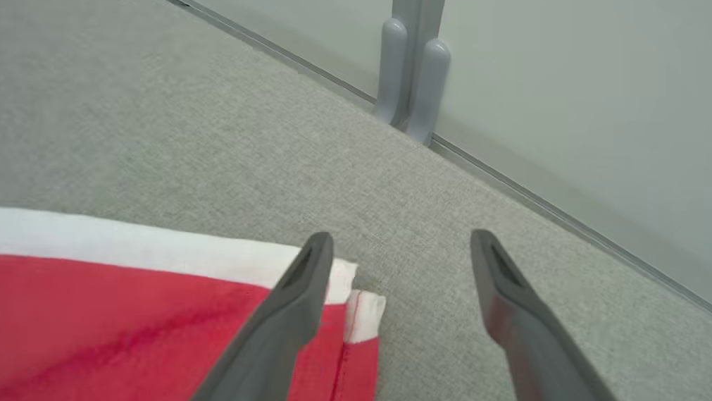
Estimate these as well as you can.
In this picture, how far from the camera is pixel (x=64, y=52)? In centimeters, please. 25.8
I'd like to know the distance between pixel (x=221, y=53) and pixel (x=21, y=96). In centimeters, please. 12.7
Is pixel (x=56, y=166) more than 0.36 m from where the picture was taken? no
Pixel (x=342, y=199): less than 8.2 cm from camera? no
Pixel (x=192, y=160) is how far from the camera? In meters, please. 0.213
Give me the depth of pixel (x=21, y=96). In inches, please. 9.1
